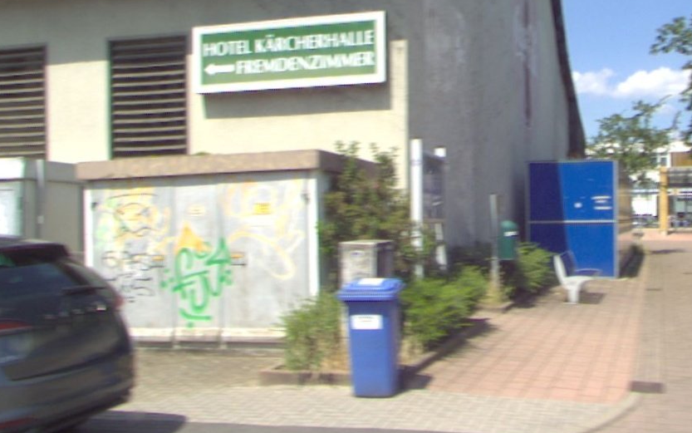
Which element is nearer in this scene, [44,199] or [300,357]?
[300,357]

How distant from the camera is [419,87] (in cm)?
1141

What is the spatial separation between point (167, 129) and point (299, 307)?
447 centimetres

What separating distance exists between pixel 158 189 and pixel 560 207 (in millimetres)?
10727

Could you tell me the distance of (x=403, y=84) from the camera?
10.9 meters

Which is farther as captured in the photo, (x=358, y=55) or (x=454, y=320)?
(x=358, y=55)

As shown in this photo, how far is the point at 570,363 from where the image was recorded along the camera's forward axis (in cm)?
823

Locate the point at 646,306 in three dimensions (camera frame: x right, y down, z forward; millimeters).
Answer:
(5073, 1458, 13291)

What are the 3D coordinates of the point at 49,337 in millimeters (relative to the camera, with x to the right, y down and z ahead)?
(-1774, 708, 5142)

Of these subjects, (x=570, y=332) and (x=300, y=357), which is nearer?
(x=300, y=357)

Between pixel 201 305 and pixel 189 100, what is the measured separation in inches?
147

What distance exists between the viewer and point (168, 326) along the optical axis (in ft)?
31.2

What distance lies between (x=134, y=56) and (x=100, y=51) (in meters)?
0.52

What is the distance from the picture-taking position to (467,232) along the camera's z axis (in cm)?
1403

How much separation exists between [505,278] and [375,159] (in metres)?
4.09

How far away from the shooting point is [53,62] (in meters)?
12.9

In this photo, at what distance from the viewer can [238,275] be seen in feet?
30.3

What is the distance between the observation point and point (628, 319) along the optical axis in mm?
11620

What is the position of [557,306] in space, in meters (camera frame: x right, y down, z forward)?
(3.41, 1.38, 12.82)

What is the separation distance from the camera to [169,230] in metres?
9.55

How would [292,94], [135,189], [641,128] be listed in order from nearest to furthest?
[135,189] < [292,94] < [641,128]

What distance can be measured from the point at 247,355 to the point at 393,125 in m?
3.62

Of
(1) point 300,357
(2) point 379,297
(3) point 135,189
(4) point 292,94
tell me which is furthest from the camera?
(4) point 292,94
